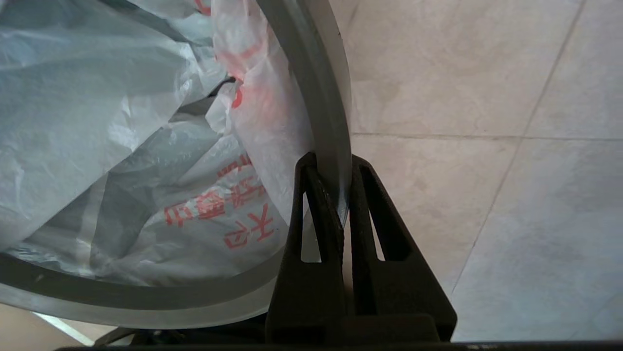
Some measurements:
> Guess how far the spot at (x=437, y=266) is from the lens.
roughly 0.587 m
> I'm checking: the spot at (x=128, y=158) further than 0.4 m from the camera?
no
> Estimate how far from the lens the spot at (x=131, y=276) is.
roughly 0.207 m
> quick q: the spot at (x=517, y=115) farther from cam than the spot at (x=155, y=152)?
yes
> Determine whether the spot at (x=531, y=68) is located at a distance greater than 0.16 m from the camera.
yes
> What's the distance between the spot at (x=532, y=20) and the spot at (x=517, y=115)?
roughly 0.112 m
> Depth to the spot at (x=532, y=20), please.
roughly 0.307 m
